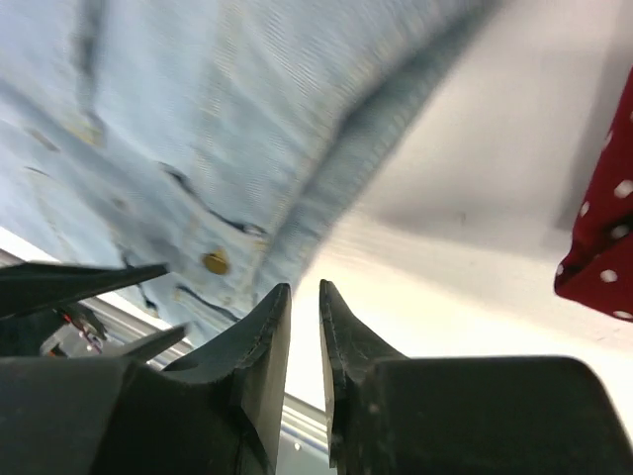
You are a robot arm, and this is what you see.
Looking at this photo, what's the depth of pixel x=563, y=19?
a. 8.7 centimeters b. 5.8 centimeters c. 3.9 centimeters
a
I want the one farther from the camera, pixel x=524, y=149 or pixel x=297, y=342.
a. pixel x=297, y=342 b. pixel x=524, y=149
a
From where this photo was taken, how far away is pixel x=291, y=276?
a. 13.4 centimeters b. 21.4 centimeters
b
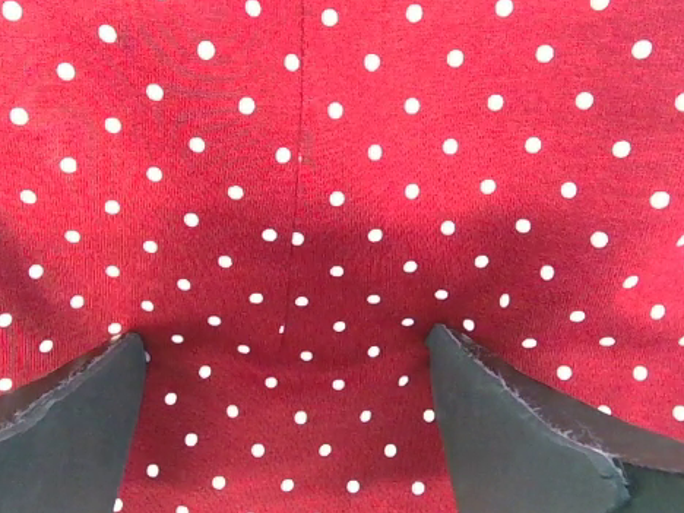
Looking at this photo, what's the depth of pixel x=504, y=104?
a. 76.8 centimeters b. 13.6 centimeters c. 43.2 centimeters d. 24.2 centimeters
b
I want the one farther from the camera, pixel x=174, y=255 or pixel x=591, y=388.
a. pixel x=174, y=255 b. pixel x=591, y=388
b
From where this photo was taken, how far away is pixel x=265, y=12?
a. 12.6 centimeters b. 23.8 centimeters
a
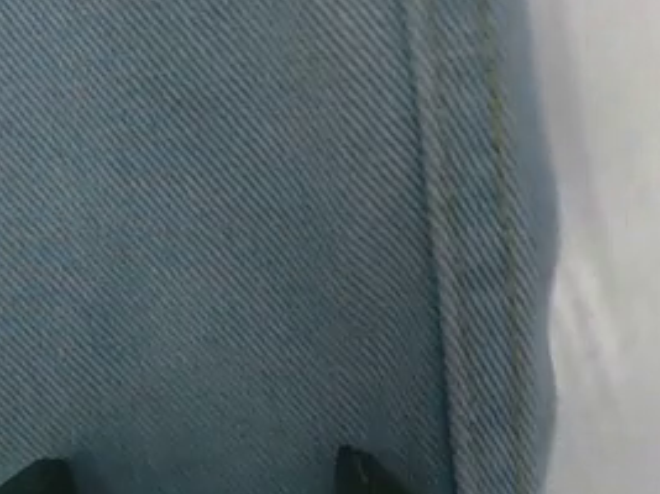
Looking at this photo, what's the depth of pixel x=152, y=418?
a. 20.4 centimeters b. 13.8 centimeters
b
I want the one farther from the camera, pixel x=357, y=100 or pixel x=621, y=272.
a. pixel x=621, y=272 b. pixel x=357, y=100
a
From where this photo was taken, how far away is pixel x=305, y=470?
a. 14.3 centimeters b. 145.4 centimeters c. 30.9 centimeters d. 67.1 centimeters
a
